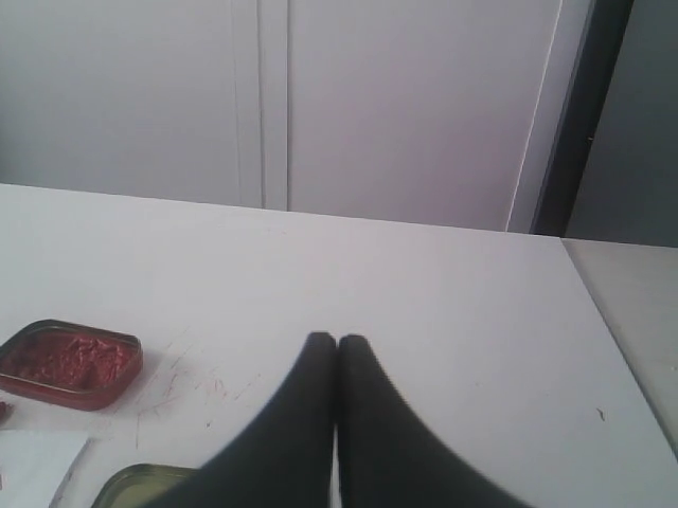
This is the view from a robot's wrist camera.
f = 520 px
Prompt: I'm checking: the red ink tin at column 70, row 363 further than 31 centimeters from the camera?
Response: yes

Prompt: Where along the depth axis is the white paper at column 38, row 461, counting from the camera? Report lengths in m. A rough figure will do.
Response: 0.43 meters

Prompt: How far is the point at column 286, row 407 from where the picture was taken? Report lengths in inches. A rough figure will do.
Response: 3 inches

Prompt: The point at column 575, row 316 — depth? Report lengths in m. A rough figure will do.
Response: 0.65 meters

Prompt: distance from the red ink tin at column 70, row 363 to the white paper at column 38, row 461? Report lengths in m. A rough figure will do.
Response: 0.11 meters

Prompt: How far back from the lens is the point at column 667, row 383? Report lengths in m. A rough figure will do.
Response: 0.57 meters

